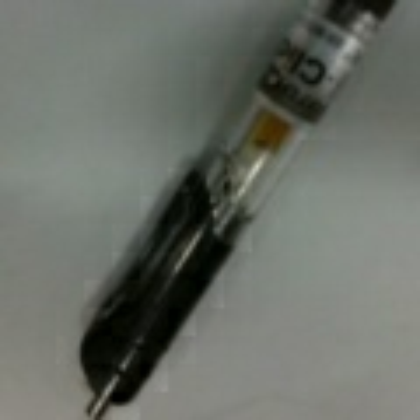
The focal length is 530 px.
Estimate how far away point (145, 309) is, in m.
0.104
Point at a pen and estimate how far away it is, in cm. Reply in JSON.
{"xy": [204, 218], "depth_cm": 9.5}
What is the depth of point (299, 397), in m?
0.123
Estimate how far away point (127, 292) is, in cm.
10.6
